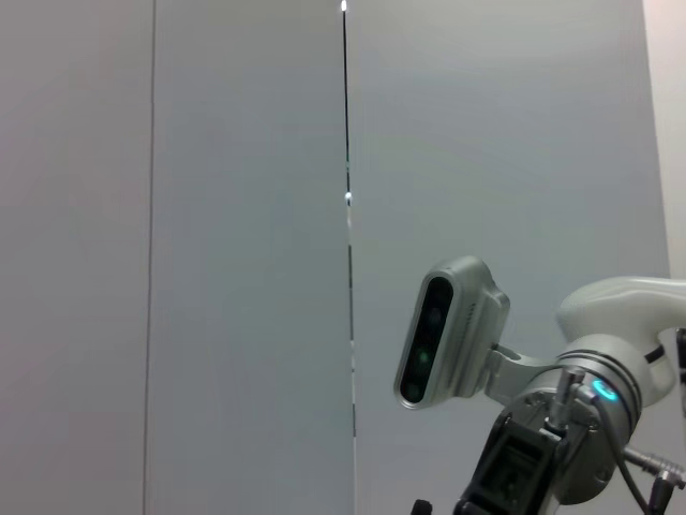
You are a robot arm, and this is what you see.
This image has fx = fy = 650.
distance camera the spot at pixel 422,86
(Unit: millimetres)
866 mm

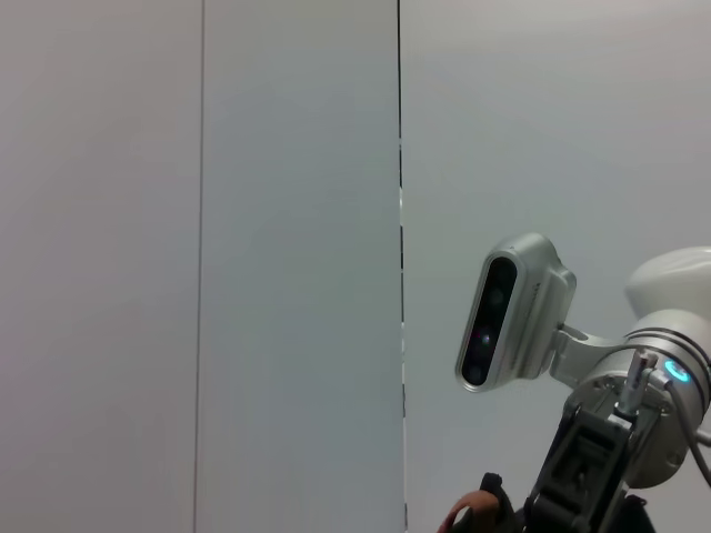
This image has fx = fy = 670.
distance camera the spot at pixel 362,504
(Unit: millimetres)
824 mm

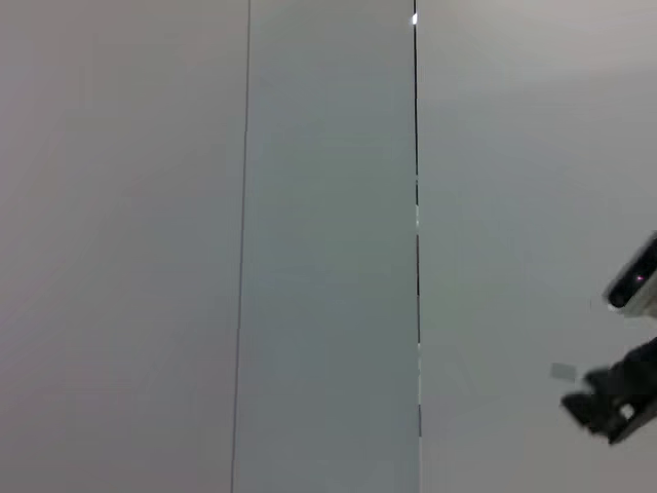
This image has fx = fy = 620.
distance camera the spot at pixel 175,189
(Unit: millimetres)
588 mm

